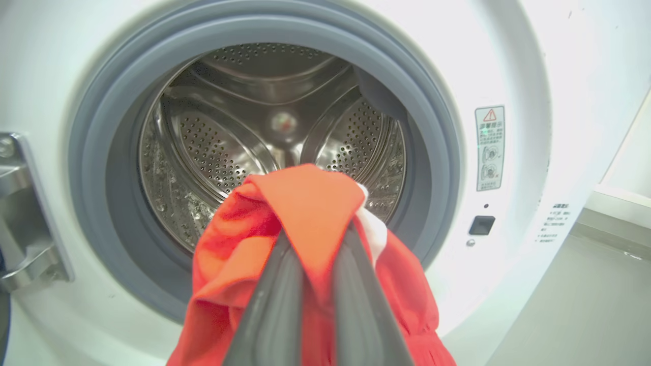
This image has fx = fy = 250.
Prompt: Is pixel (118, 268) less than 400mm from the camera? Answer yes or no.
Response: yes

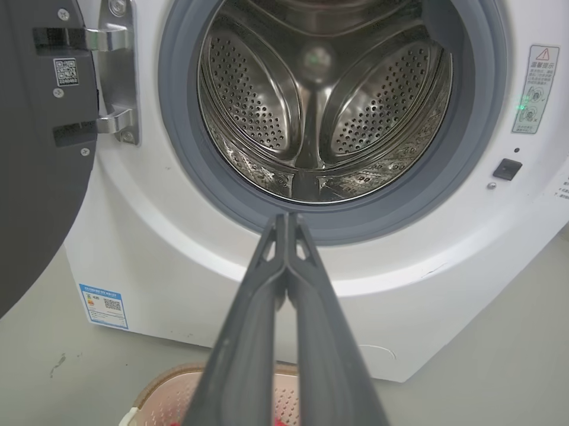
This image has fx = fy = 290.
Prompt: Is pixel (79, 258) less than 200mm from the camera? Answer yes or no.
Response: no

